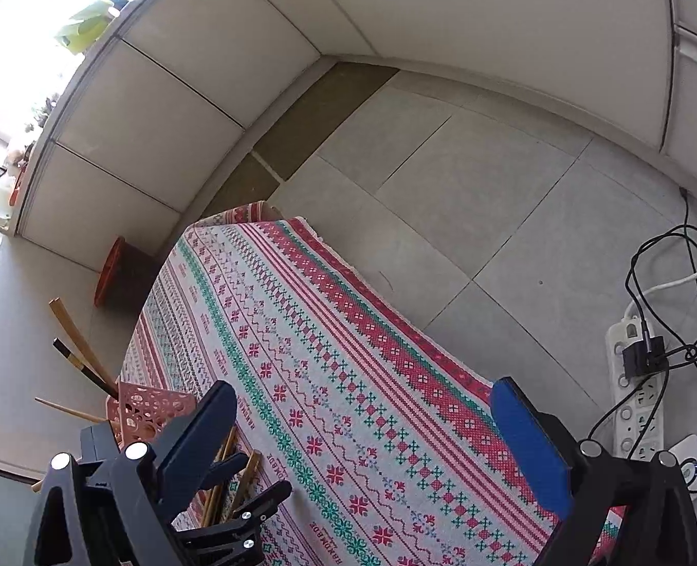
Measure the straight-line distance from the spot at (575, 144) to the spot at (432, 359). [centimeters] Answer in a sentence.
It comes to 50.4 centimeters.
What's farther from the viewpoint: the spot at (432, 359) or the spot at (611, 297)? Answer in a sentence.
The more distant is the spot at (611, 297).
Give me the direct distance from the spot at (611, 297) to the spot at (507, 529). [centimeters] Tell me briefly.
Looks like 36.4 centimeters.
Tell me if the spot at (507, 529) is beyond 30 centimeters from the camera. Yes or no?
No
I'd like to know which is nearer the camera: the spot at (575, 144) or the spot at (424, 349). Tell me briefly.
the spot at (424, 349)
